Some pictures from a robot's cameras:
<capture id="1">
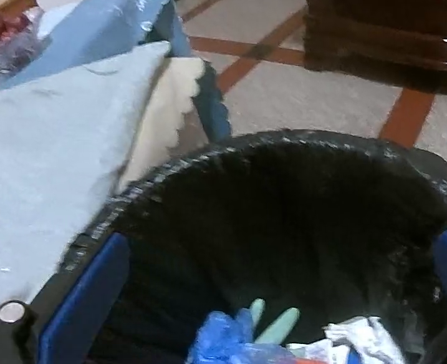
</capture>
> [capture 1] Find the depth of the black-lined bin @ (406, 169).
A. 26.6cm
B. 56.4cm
A
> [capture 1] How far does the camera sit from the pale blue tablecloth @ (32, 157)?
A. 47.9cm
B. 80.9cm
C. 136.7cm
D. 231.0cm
A
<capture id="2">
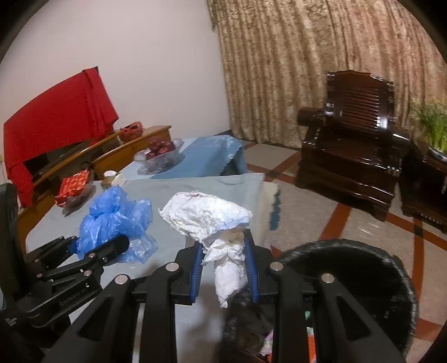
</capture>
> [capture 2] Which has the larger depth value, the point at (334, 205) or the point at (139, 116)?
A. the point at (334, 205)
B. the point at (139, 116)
B
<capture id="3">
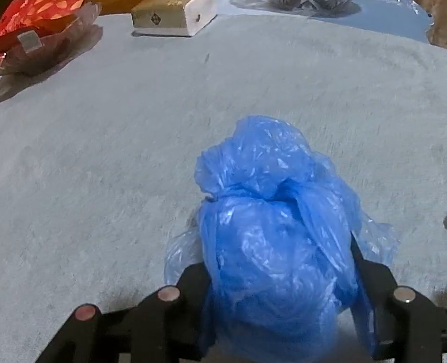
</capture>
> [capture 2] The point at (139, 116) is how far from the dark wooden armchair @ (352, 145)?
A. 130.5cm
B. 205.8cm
B
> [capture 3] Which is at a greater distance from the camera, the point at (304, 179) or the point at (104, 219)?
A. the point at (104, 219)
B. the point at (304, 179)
A
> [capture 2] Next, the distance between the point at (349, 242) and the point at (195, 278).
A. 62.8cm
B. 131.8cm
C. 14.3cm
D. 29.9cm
D
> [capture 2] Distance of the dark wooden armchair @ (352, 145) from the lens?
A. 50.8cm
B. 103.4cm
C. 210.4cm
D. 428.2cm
B
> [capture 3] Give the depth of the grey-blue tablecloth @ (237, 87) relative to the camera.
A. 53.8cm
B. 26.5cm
B
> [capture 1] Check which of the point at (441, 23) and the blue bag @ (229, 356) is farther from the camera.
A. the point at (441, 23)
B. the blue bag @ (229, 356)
A
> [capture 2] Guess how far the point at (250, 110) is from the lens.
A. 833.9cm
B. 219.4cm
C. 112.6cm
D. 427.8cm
B
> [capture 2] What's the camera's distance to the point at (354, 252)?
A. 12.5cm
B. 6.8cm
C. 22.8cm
C
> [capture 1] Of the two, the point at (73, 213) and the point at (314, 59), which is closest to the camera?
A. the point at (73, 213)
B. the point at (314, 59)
A
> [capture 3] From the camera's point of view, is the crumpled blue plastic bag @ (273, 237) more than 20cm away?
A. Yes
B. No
B
